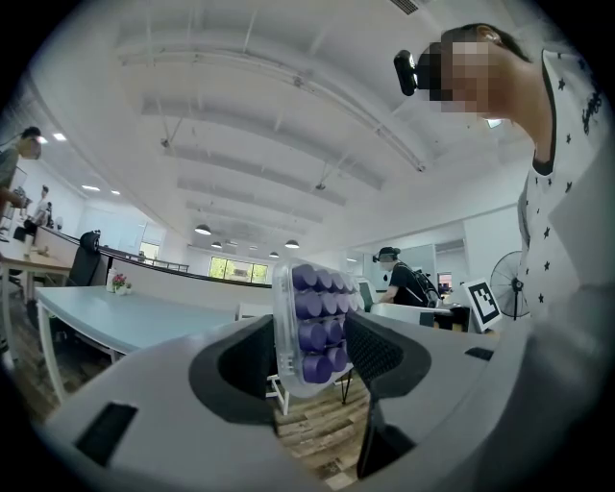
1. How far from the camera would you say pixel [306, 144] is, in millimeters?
2547mm.
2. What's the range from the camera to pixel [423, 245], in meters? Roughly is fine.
3.82m.
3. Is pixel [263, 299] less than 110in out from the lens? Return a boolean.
True
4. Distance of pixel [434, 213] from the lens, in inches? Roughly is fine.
88in.
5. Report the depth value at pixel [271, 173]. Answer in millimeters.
3681mm.
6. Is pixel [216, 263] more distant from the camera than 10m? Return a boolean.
False
